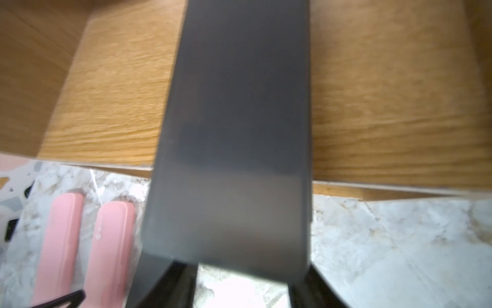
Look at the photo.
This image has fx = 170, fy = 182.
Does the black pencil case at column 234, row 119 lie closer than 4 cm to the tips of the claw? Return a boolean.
false
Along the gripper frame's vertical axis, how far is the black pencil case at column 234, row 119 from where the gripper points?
up 6.6 cm
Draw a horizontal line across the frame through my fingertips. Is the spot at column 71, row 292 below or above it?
below
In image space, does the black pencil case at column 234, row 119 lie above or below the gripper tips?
above
